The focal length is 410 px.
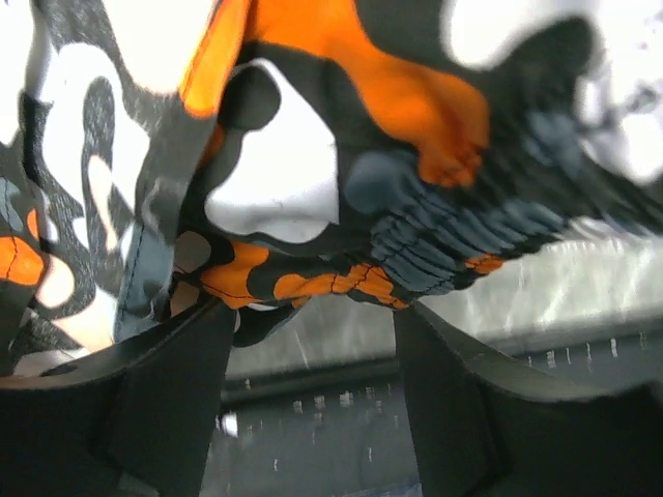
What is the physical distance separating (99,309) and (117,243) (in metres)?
0.026

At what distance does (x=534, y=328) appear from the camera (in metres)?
0.222

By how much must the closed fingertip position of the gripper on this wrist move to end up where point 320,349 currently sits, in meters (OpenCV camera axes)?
(0.001, 0.031, 0.051)

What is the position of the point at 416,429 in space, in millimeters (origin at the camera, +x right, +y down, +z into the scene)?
(23, 47, 107)

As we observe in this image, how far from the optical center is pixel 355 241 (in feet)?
0.289

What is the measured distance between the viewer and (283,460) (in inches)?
8.03

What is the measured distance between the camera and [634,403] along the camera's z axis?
0.116 feet

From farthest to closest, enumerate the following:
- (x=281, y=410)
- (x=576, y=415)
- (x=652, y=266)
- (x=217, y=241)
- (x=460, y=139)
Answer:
(x=652, y=266), (x=281, y=410), (x=217, y=241), (x=460, y=139), (x=576, y=415)

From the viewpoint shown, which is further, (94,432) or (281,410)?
(281,410)

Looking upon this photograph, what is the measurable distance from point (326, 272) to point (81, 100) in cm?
7.0

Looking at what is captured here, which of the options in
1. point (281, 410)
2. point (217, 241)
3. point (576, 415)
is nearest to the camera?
point (576, 415)

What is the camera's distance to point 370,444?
212 mm

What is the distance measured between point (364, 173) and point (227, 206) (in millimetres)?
30

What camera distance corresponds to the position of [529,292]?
0.713 feet

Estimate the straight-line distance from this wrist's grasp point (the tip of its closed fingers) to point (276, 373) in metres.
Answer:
0.067

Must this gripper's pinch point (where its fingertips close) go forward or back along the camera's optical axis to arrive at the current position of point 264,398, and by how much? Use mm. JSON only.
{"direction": "forward", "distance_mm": 49}

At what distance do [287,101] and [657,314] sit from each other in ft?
0.877

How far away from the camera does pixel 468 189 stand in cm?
6.9

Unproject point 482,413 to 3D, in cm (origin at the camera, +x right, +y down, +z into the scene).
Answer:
(2.3, 2.5, 6.1)

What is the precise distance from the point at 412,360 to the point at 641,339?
204mm

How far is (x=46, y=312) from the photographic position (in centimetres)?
12.6

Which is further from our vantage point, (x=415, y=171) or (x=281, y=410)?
(x=281, y=410)

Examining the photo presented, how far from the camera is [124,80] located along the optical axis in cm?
8.1

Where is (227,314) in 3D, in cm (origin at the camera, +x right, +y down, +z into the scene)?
(-3.3, 2.1, 13.2)

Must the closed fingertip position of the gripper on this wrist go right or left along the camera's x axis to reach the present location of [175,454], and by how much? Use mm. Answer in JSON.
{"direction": "left", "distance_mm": 30}

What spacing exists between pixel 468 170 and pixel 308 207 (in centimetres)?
3.1
